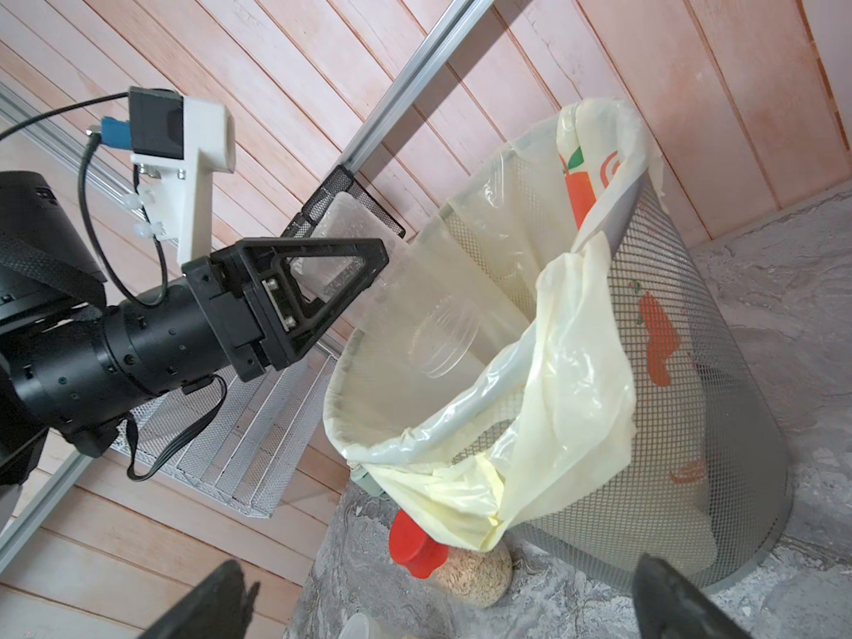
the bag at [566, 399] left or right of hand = right
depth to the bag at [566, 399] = 14.8 centimetres
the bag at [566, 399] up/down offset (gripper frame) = 0.8 centimetres up
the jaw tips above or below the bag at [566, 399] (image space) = below
